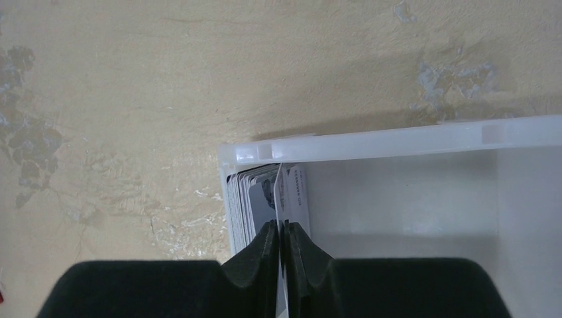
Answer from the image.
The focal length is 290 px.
i need the depth for the surface at (380,201)
No need to be exact.
Answer: ~0.20 m
i need the depth for the surface at (134,205)
No need to be exact.
Answer: ~0.26 m
i need the depth for the surface at (506,112)
No need to be exact.
Answer: ~0.17 m
i need the depth for the surface at (79,40)
No need to be exact.
Answer: ~0.26 m
